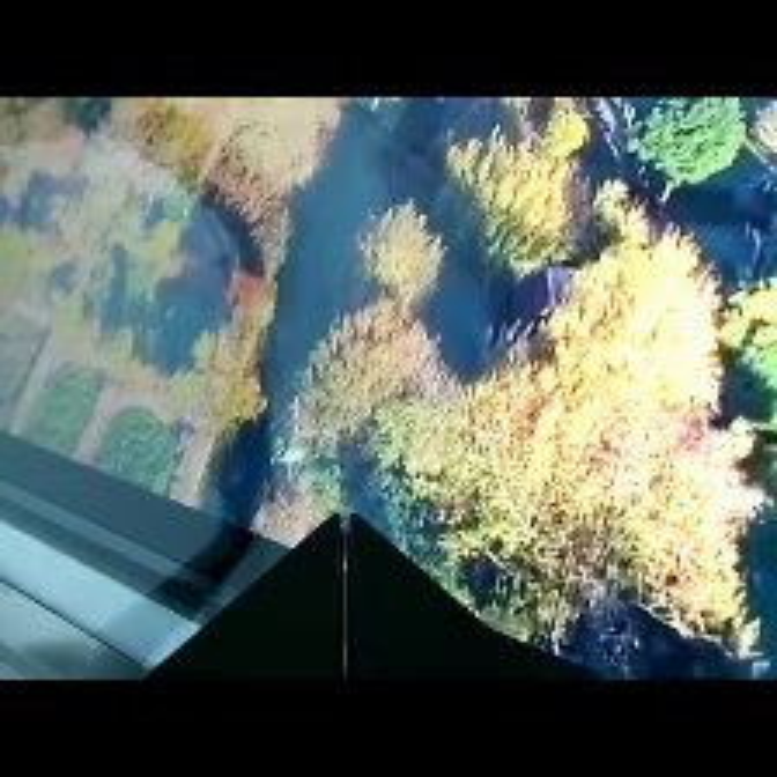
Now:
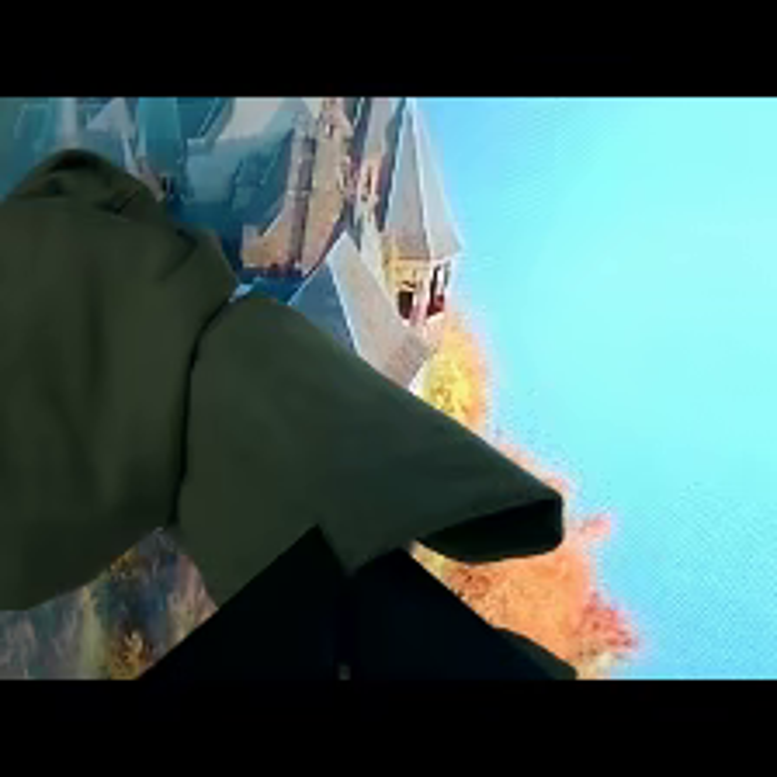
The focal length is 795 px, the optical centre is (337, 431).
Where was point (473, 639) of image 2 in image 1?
on the gripper
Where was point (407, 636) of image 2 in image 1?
on the gripper
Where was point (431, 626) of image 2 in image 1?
on the gripper
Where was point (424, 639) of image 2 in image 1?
on the gripper
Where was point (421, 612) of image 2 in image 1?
on the gripper
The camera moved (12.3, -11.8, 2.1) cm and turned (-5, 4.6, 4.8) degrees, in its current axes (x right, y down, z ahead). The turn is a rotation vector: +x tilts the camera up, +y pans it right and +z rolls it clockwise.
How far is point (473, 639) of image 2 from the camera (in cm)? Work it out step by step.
Same point in image 1: it moves with the camera, so can't triangulate
Depth by eye ≈ 13.2 cm
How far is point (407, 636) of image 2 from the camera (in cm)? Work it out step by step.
Same point in image 1: it moves with the camera, so can't triangulate
Depth by eye ≈ 13.3 cm
